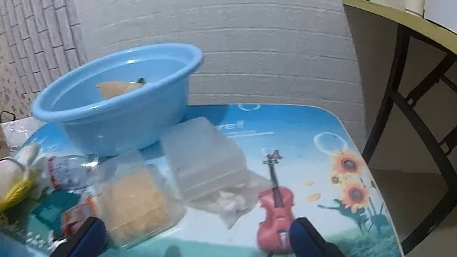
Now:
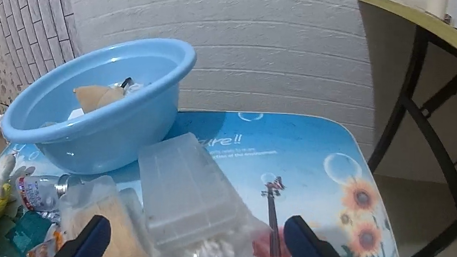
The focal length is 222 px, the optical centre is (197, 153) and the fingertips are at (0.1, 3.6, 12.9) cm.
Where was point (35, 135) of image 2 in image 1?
[66, 114]
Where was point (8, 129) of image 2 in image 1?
[38, 111]
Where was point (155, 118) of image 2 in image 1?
[170, 106]
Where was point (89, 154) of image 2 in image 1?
[114, 136]
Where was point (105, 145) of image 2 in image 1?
[130, 126]
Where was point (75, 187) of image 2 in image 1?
[103, 164]
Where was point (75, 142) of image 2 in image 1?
[102, 124]
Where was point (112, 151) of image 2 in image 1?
[135, 134]
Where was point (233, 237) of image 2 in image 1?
[243, 190]
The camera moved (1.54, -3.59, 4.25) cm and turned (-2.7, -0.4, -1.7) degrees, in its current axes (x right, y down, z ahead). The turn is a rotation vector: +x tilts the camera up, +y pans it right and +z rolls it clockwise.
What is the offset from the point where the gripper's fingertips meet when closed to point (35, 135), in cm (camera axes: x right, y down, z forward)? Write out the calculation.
Same point in image 1: (66, 114)
Lens distortion: too large to triangulate
Depth by eye ≈ 13.9 cm
Right of the camera ≈ -12.7 cm
Down from the camera ≈ -1.4 cm
From the fingertips = (right, down, depth) - fingertips = (-12.7, -1.4, 13.9) - (0.1, 3.6, 12.9) = (-12.8, -5.0, 1.0) cm
Would the fingertips close on that exact spot? no
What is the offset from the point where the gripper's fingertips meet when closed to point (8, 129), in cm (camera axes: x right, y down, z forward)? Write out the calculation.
Same point in image 1: (38, 111)
Lens distortion: too large to triangulate
Depth by eye ≈ 15.3 cm
Right of the camera ≈ -18.0 cm
Down from the camera ≈ -2.3 cm
From the fingertips = (right, down, depth) - fingertips = (-18.0, -2.3, 15.3) - (0.1, 3.6, 12.9) = (-18.1, -5.9, 2.4) cm
Would the fingertips close on that exact spot? no
